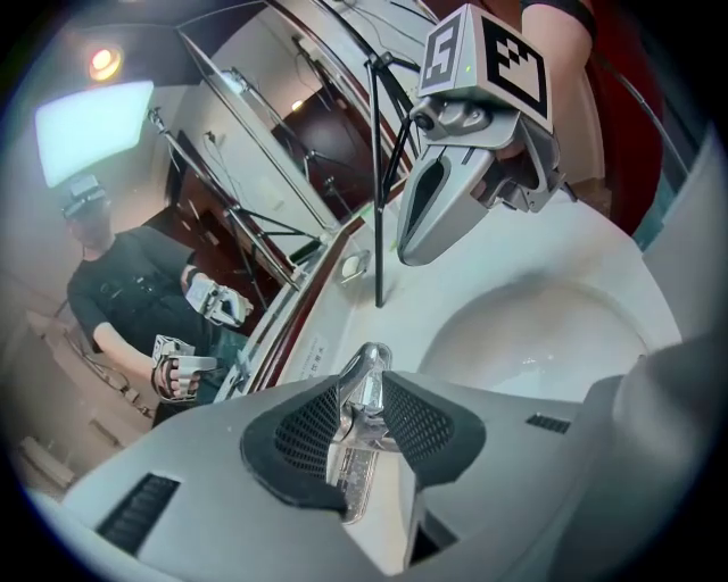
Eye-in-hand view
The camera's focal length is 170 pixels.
1. distance from camera to the spot at pixel (438, 252)?
131 mm
2. How far is the spot at pixel (499, 297) from me, looking through this camera?
227 mm
3. What depth would a depth sensor at the camera report for the spot at pixel (348, 175)?
675 mm
4. Which is farther away in this picture, the spot at pixel (432, 181) or the spot at pixel (276, 340)?
the spot at pixel (276, 340)
